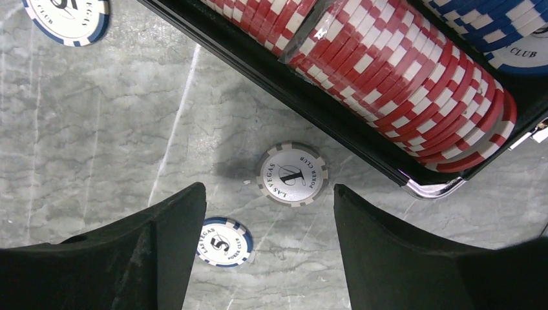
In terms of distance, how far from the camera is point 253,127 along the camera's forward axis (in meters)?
0.15

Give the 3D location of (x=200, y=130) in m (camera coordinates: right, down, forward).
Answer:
(-0.043, -0.012, 0.153)

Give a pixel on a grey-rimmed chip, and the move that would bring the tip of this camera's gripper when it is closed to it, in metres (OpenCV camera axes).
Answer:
[292,174], offset (0.013, -0.007, 0.007)

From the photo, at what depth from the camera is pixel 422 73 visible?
86 millimetres

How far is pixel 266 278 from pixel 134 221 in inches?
5.09

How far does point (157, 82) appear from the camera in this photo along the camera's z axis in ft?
0.47

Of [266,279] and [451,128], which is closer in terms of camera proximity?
[451,128]

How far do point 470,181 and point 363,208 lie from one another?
0.287 feet

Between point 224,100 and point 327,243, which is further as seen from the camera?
point 327,243

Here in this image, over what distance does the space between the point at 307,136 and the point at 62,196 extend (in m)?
0.16

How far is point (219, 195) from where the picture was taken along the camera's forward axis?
169 mm

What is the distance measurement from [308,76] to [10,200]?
217mm

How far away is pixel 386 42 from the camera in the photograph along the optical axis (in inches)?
3.28

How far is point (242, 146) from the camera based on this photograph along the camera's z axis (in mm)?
154

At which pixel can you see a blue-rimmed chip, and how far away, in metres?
(224,242), 0.181 metres

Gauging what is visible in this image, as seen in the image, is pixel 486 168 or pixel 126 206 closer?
pixel 486 168

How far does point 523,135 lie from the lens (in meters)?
0.10

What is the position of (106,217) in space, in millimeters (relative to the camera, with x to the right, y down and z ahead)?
(-115, 43, 185)

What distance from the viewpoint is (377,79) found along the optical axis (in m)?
0.09
